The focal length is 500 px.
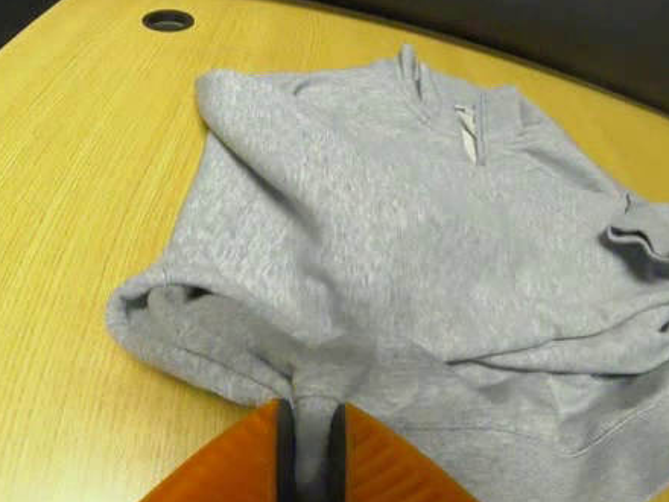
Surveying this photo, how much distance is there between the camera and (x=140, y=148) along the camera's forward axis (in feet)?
0.99

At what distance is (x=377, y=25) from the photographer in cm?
50.9

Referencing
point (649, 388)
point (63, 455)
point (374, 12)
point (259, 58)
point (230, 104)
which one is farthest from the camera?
point (374, 12)

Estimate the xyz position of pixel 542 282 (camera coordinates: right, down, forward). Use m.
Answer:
(0.132, 0.025, 0.291)

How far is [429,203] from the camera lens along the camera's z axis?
0.937ft

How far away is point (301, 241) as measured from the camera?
266 millimetres

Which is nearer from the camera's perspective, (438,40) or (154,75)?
(154,75)

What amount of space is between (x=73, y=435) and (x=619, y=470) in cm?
26.4

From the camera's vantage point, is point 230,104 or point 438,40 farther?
point 438,40

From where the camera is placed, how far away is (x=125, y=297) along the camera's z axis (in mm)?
219

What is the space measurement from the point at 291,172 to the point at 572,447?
0.23 m

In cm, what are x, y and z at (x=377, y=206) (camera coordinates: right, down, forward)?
(2.4, -2.8, 27.1)

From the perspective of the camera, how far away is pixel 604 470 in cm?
19.7

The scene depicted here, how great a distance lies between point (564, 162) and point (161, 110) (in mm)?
334

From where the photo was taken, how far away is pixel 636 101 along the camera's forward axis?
0.57m

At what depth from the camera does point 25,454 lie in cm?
17.1

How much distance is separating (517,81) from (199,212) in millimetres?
442
